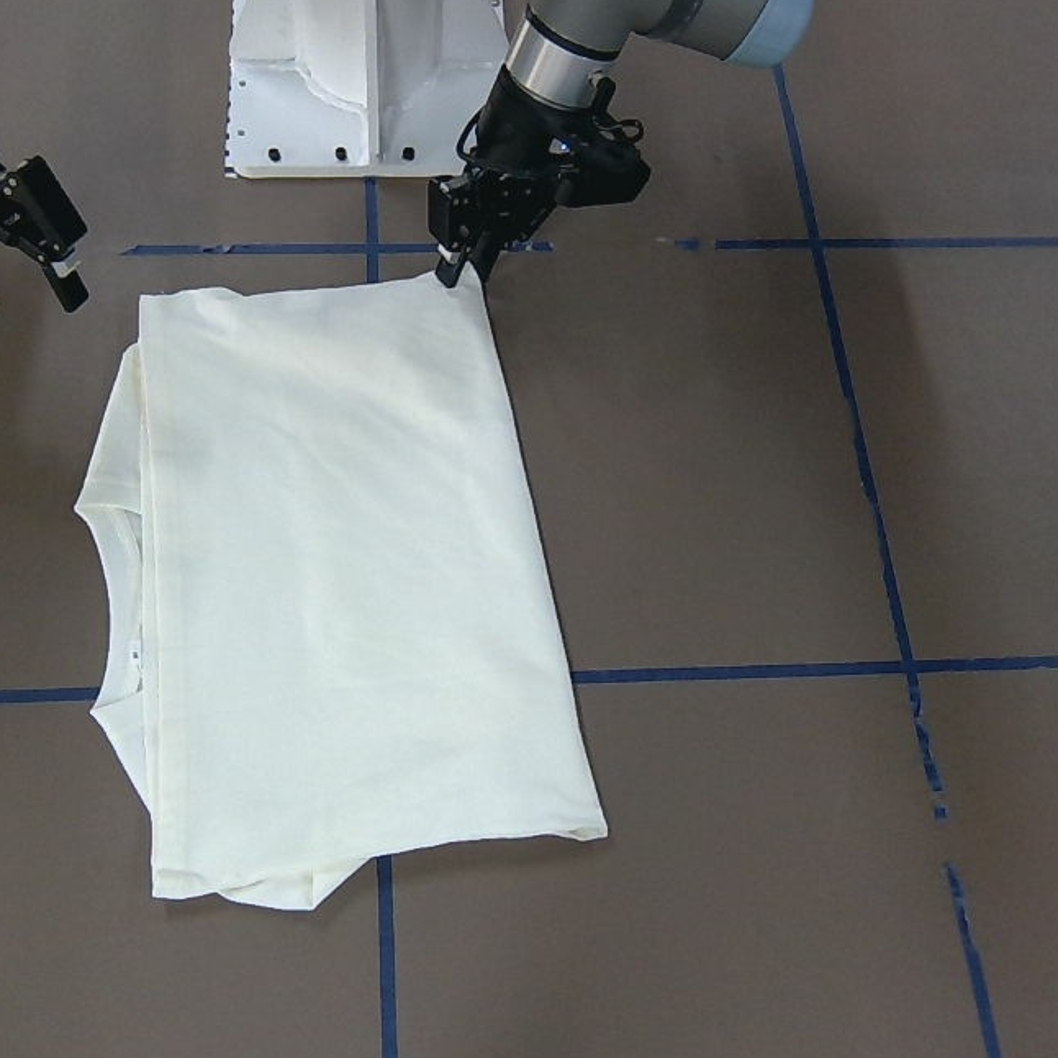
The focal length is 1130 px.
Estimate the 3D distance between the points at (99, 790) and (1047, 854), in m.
0.673
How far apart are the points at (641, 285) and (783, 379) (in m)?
0.149
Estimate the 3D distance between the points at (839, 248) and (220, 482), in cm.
59.0
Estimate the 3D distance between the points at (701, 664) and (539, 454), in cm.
21.2
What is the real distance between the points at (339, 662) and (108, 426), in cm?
27.1
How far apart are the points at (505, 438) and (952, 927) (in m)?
0.480
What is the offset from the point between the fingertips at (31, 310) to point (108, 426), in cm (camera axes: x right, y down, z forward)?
3.1, 7.6, 8.1
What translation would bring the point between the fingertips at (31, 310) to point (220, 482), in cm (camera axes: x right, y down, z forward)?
12.1, 12.1, 7.1
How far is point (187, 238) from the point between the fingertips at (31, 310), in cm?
21.9
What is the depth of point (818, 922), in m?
0.778
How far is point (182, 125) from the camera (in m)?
1.044
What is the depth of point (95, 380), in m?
0.928
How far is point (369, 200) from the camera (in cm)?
101.9
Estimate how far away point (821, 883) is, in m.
0.786
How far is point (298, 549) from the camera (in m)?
0.872
